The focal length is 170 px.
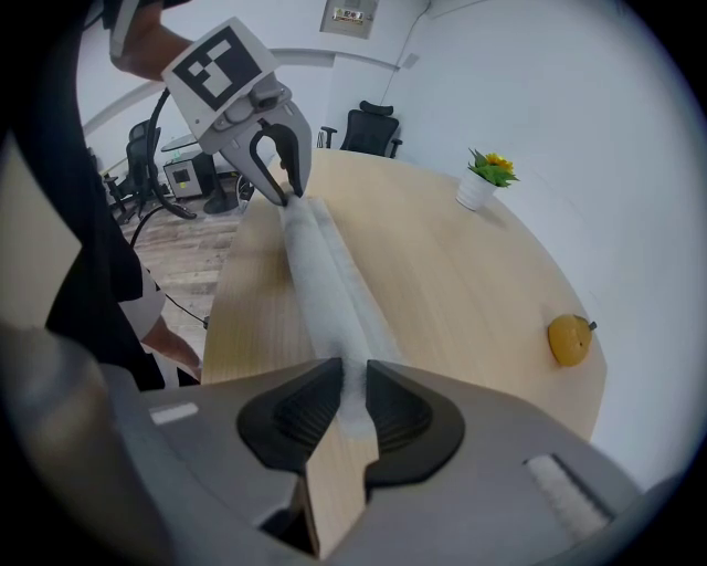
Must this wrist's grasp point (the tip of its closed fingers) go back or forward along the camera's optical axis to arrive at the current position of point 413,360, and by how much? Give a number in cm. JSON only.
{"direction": "forward", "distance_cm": 3.6}

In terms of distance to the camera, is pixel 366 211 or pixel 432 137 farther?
pixel 432 137

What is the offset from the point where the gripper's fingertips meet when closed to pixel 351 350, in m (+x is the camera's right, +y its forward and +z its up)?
(0.004, 0.011, -0.001)

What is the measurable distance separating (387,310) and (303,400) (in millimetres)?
123

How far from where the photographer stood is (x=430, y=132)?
103.0 cm

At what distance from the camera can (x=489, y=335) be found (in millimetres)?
173

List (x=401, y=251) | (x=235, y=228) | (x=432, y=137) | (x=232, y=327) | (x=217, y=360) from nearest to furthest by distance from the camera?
(x=217, y=360)
(x=232, y=327)
(x=401, y=251)
(x=432, y=137)
(x=235, y=228)

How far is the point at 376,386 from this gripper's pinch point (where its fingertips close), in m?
0.03

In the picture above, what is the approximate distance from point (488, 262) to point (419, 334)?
23.7 cm

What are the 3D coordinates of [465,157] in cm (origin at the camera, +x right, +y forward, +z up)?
(68.2, 79.5, 75.5)

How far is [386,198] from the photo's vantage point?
0.33 m

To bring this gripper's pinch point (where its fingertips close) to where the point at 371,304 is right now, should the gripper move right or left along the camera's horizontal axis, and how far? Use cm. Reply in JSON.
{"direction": "right", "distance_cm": 2.3}

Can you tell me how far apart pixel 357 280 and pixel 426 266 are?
10.7 centimetres

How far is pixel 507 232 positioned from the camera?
402mm

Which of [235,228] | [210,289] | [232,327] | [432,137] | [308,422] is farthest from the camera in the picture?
[235,228]

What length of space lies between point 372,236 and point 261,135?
189 mm

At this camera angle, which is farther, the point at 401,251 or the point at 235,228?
the point at 235,228

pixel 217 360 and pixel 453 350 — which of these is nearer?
pixel 217 360

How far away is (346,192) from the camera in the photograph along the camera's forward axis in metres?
0.31

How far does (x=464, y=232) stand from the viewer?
1.036ft

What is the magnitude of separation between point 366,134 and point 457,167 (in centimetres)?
107.9

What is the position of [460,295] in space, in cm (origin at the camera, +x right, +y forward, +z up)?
(13.9, 20.3, -2.3)

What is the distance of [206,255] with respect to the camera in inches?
40.53

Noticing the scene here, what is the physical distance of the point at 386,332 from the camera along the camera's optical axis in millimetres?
154

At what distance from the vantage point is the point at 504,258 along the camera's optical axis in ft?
0.98

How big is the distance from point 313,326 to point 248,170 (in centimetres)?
17.7

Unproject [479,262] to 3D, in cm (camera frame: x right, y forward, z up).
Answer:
(22.4, 26.2, 2.9)
